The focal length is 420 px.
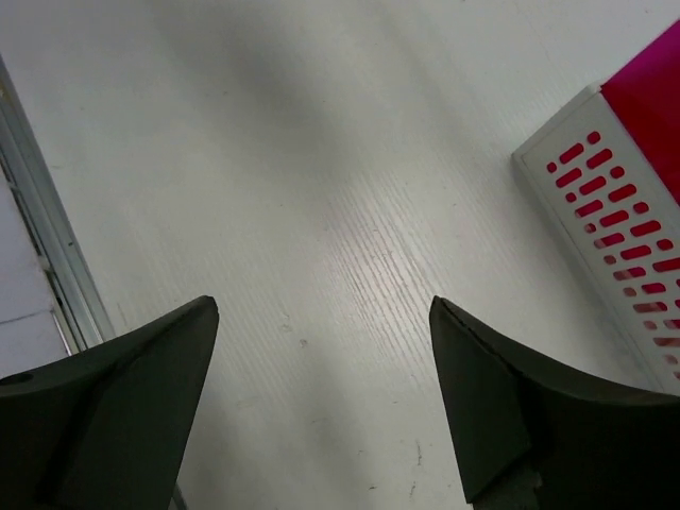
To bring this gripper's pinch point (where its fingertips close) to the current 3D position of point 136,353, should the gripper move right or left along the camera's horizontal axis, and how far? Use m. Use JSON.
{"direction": "left", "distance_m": 0.040}

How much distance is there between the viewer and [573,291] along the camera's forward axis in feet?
0.964

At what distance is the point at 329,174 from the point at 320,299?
0.089 meters

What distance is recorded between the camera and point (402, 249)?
0.957ft

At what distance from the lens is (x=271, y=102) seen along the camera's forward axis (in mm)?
306

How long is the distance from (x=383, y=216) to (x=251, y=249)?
0.095 metres

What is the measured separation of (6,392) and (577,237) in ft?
1.025

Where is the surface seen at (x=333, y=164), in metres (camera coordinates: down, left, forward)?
(-0.070, 0.005, 0.300)

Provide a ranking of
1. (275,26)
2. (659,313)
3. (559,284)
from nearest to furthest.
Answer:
(659,313) → (559,284) → (275,26)

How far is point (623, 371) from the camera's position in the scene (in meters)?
0.286

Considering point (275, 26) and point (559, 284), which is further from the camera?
point (275, 26)

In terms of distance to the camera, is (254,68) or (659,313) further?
(254,68)

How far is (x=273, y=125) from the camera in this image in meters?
0.303

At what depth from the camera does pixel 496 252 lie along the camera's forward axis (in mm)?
296

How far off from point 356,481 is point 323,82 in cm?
28.0

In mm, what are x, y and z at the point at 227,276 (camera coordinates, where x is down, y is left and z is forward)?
(10, 76, 280)

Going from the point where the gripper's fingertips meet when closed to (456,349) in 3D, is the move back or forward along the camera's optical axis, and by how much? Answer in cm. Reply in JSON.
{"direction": "back", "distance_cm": 2.7}

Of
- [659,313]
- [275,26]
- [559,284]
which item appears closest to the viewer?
[659,313]

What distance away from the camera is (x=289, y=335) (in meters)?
0.275

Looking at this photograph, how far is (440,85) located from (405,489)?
0.288 meters

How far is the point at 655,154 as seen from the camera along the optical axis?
0.213m

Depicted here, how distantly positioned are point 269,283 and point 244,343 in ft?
0.140

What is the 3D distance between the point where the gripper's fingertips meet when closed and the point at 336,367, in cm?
13.5

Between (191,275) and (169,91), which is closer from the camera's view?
(191,275)

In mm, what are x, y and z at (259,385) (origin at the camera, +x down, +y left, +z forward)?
(80, 52, 268)

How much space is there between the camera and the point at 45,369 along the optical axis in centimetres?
8.4

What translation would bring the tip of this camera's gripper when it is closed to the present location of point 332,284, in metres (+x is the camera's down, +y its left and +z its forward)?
(-0.001, -0.001, 0.134)
